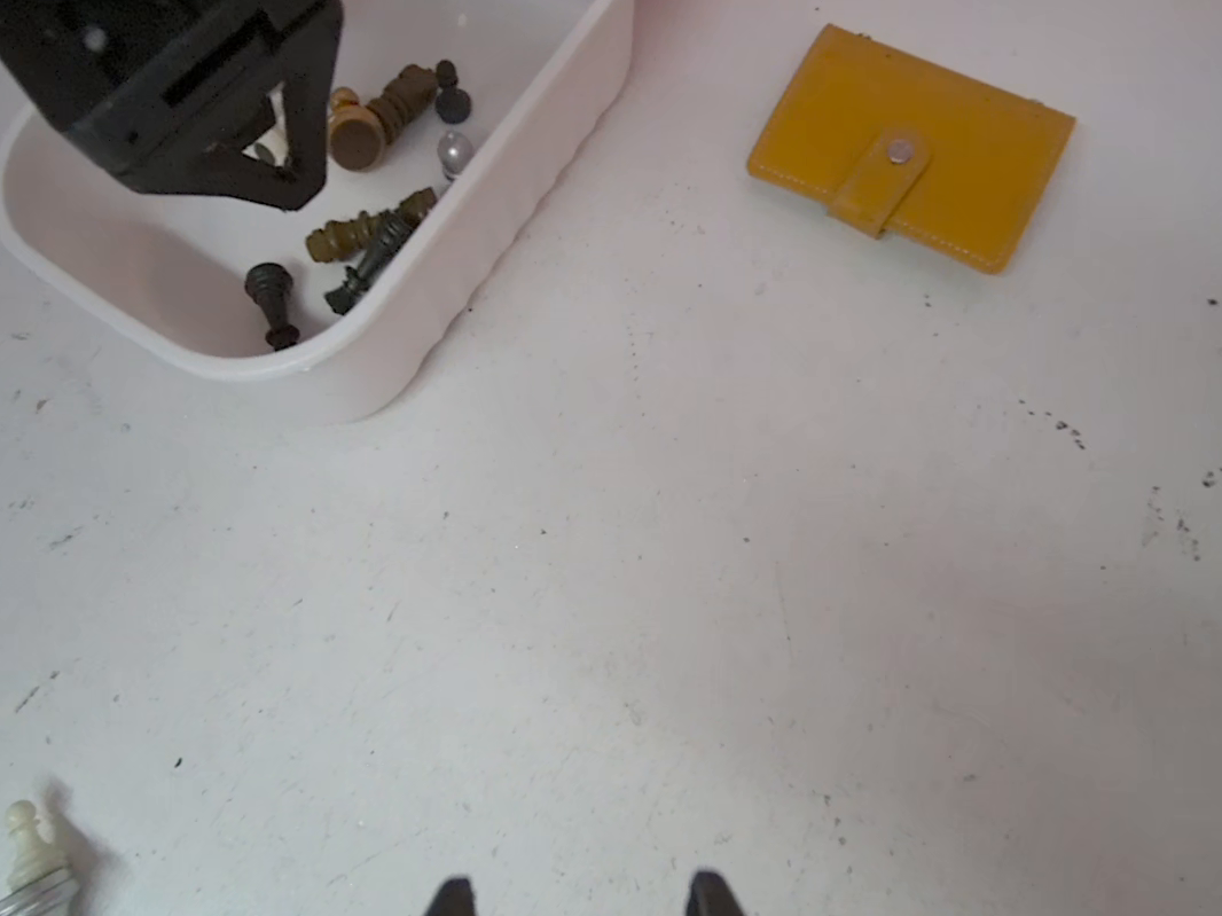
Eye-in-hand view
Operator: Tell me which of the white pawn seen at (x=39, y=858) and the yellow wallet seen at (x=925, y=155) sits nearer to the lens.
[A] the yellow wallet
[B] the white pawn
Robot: [B] the white pawn
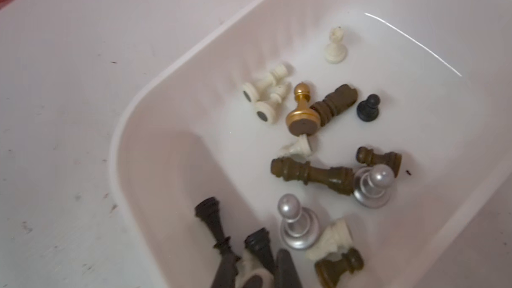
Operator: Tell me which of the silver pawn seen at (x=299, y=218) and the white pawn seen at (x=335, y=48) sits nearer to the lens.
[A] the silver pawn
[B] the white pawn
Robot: [A] the silver pawn
